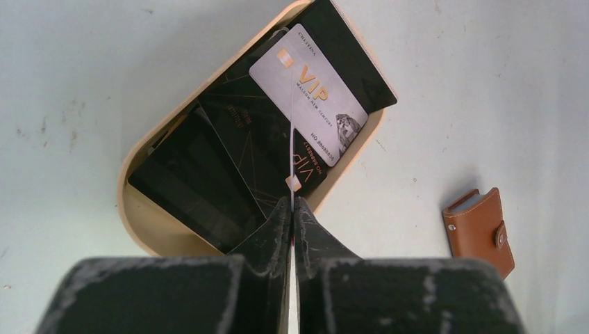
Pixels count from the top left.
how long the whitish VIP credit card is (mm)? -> 84
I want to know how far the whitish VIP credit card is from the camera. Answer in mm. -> 196
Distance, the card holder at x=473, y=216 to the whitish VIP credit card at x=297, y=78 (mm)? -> 244
